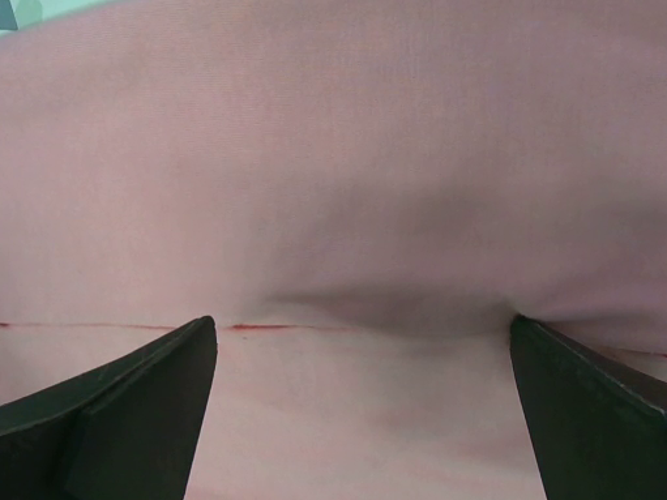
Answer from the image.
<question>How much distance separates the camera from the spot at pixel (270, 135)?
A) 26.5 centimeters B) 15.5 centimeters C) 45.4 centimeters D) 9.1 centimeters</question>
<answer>B) 15.5 centimeters</answer>
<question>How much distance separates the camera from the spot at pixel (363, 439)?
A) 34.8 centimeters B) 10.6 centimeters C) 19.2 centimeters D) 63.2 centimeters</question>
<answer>C) 19.2 centimeters</answer>
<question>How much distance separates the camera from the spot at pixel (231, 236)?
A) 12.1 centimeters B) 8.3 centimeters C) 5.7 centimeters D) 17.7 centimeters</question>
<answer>D) 17.7 centimeters</answer>
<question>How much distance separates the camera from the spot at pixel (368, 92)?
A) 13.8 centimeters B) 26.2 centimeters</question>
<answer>A) 13.8 centimeters</answer>
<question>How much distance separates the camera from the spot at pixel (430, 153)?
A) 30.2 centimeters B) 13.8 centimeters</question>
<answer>B) 13.8 centimeters</answer>
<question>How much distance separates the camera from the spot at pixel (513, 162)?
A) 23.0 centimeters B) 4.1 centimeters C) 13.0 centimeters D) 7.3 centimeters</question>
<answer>C) 13.0 centimeters</answer>
